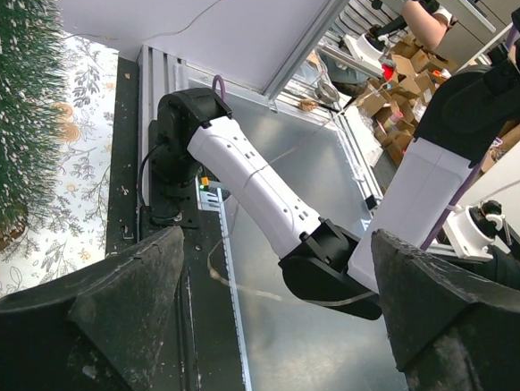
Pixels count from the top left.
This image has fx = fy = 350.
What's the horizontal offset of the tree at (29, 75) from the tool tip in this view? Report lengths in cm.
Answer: left: 12.2 centimeters
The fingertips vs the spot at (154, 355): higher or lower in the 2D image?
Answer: higher
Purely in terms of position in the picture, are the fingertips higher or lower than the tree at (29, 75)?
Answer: lower
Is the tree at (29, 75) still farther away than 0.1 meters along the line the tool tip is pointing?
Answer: no
